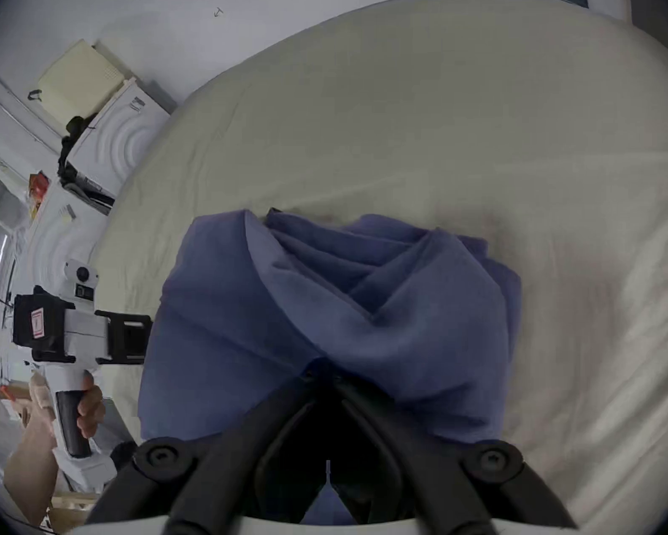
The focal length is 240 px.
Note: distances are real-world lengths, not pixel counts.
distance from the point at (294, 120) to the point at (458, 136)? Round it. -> Around 18 cm.
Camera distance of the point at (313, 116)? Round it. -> Around 22 cm.
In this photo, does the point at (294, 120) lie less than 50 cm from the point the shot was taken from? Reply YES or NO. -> YES.
